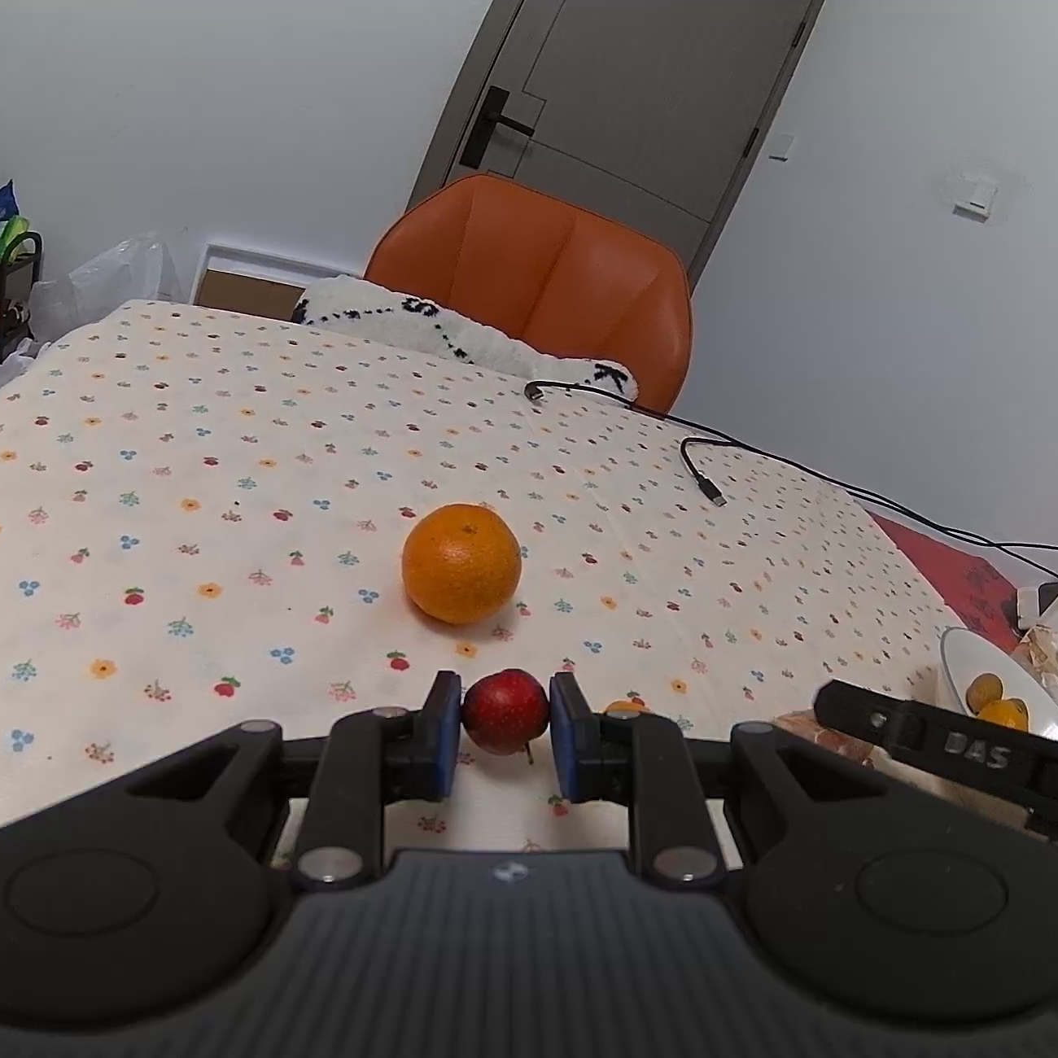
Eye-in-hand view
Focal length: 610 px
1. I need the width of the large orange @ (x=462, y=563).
4.1 centimetres
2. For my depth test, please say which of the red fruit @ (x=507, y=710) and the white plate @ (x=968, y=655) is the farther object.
The farther one is the white plate.
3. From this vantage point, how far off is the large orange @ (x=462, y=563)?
Roughly 19.8 centimetres from the viewpoint.
